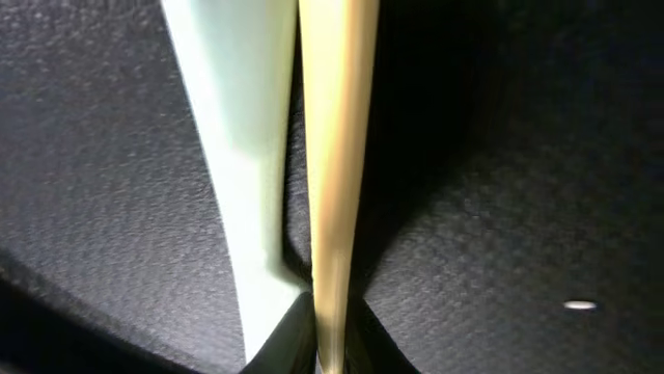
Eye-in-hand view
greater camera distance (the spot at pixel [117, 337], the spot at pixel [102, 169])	spot at pixel [117, 337]
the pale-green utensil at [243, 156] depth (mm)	69
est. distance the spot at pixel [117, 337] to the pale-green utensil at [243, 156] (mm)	112
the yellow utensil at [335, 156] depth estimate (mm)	64
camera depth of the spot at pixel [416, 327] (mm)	106
